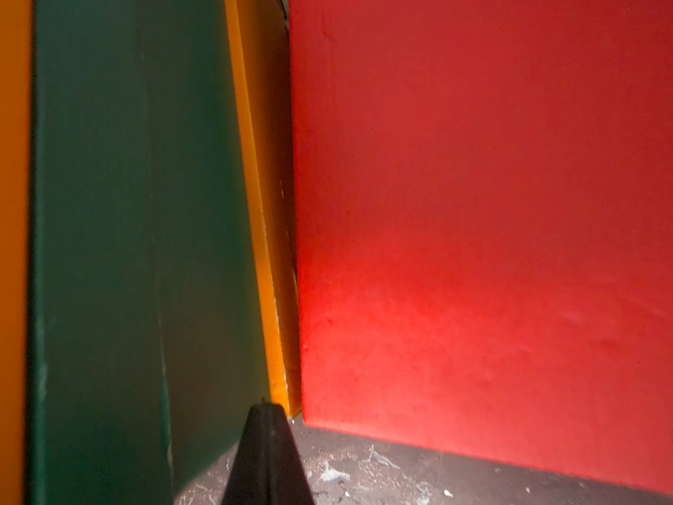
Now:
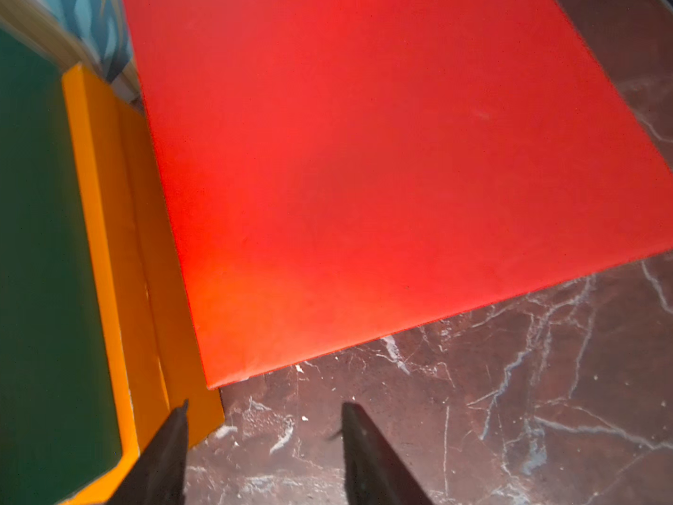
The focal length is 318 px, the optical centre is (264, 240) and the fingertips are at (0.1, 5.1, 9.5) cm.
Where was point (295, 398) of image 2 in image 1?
[436, 465]
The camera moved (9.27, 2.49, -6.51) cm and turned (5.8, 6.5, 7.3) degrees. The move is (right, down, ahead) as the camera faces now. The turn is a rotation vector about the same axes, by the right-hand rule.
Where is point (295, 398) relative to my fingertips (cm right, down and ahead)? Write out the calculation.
In image 1: (436, 465)
Lens distortion: small
With the camera's turn undone = (436, 465) rotated by (-5.8, -6.5, -7.3) degrees = (432, 479)
Shift in x = 432 - 295 = 137 px
Pixels from centre = 432 - 264 = 168 px
Depth = (focal length · move right - pixels from centre · move ahead) / shift = (318 · 9.27 - 168 · (-6.51)) / 137 = (2947.86 - (-1093.68)) / 137 = 4041.54 / 137 = 29.5 cm
Right of the camera ≈ 2.9 cm
Down from the camera ≈ 13.7 cm
Offset = (right, down, depth) - fingertips = (2.9, 13.7, 29.5) - (0.1, 5.1, 9.5) = (2.8, 8.6, 20.0) cm
Is that point where the fingertips would close? no
